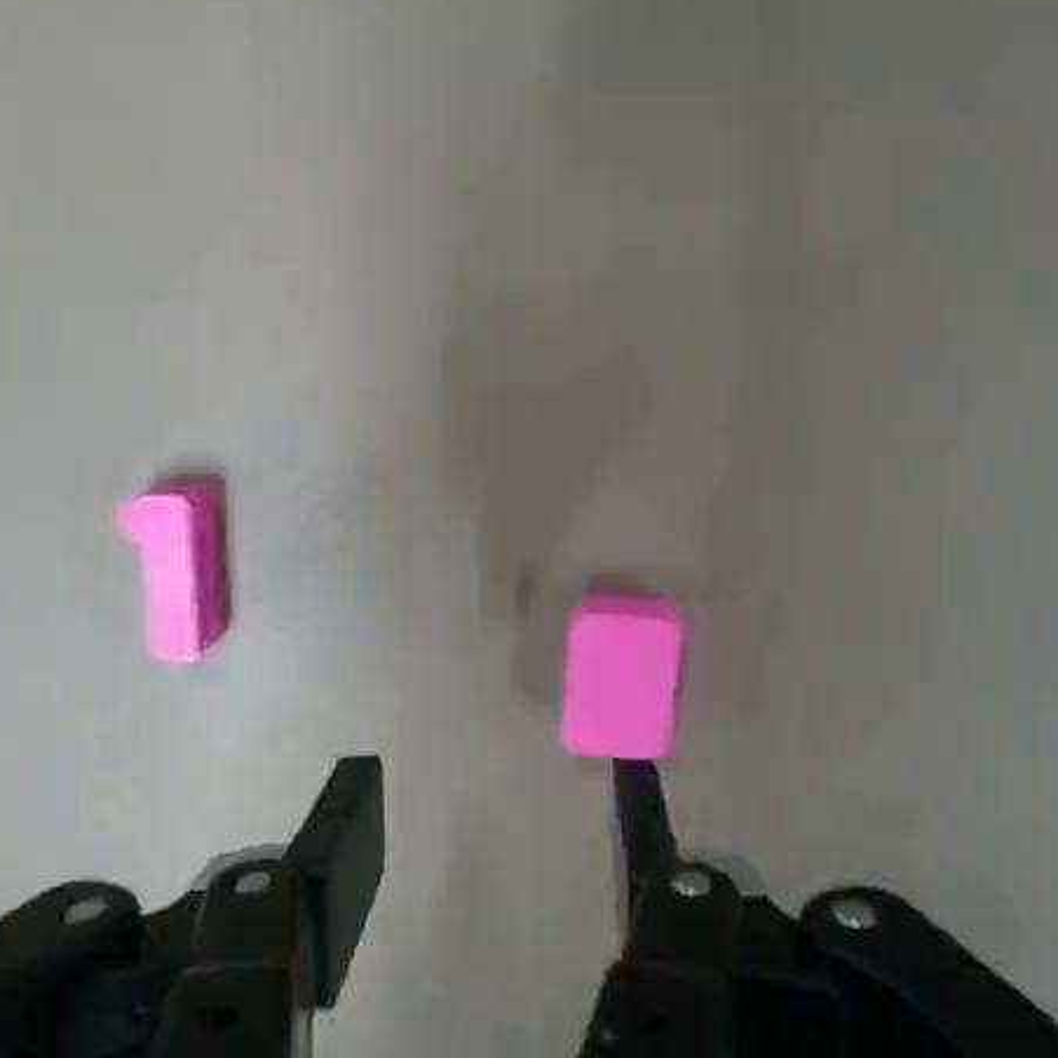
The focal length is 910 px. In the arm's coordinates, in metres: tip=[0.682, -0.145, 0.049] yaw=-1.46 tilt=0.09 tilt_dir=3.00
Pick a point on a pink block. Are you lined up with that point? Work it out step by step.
Pink block: at (625, 676)
Where the gripper would land: (520, 685)
Gap right in the picture ≈ 0.023 m
Gap up in the picture ≈ 0.008 m
Picture right, in the arm's axes = (cos(yaw), sin(yaw)) = (cos(-1.46), sin(-1.46)) = (0.111, -0.994)
Picture up, in the arm's axes = (-sin(yaw), cos(yaw)) = (0.994, 0.111)
Move = gap right · picture right + gap up · picture up = 0.023 · (0.111, -0.994) + 0.008 · (0.994, 0.111) = (0.011, -0.022) m
New position = tip + move = (0.682, -0.145) + (0.011, -0.022) = (0.693, -0.167) m
Length of the move = √(0.011² + (-0.022)²) = 0.025 m
Lined up (within 0.02 m)? 0.025 ≥ 0.02, so no
